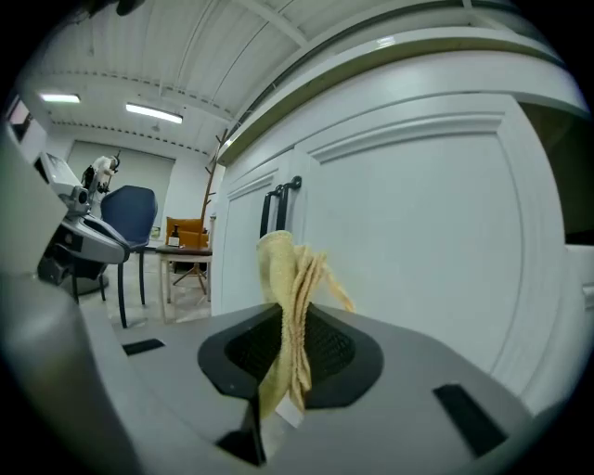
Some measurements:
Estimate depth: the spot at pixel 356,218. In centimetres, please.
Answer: 12.6 centimetres.
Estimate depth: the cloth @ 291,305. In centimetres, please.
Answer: 9.6 centimetres.
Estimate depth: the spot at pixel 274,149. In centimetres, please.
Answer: 23.5 centimetres.
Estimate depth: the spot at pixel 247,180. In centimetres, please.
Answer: 29.3 centimetres.
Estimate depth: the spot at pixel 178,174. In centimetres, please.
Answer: 303.2 centimetres.
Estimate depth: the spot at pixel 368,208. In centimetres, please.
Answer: 11.9 centimetres.
